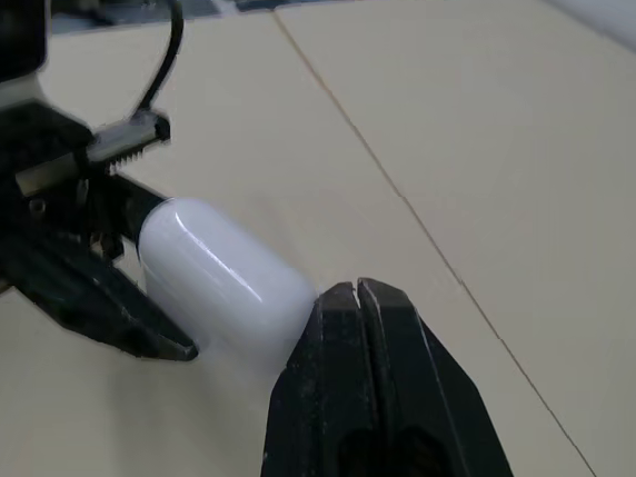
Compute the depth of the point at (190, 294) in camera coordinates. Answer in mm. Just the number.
97
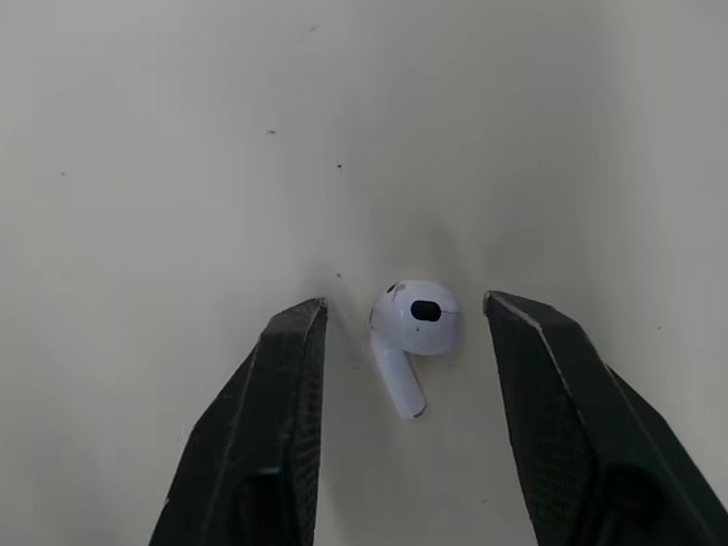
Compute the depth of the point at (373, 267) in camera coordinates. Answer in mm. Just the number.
105
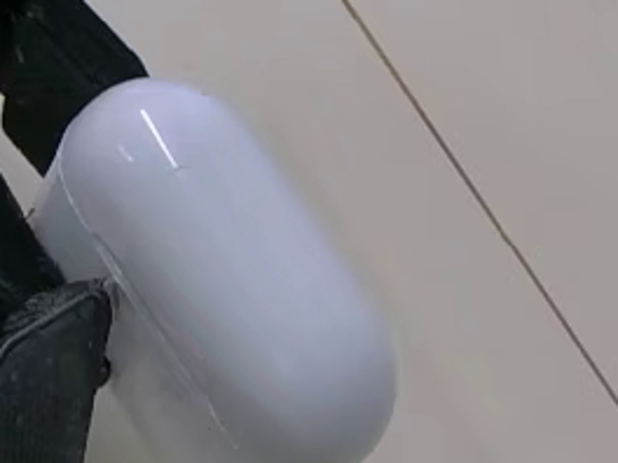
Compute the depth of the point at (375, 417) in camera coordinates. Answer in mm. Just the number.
101
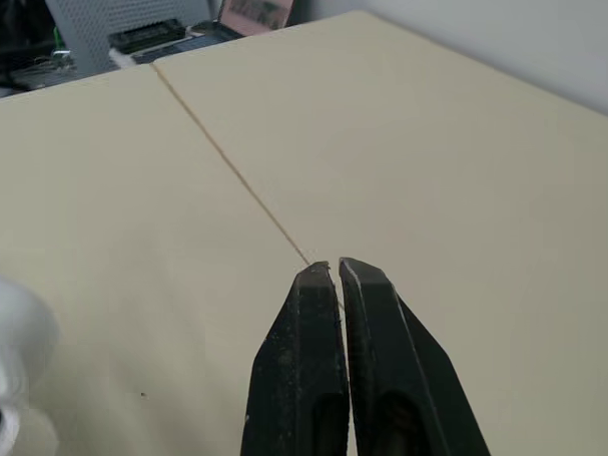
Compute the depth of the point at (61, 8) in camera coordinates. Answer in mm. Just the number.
1083
